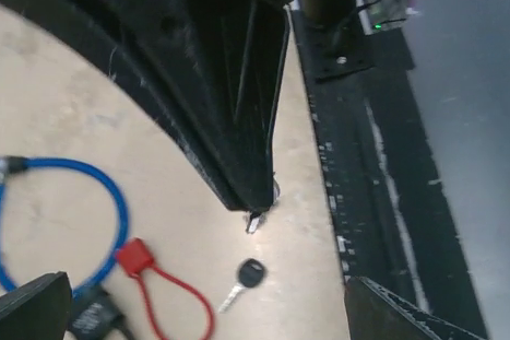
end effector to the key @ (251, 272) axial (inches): 7.5
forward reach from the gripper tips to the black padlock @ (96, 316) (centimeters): 15.7
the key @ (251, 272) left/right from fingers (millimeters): right by 29
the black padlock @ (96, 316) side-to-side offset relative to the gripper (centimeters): left by 12.9
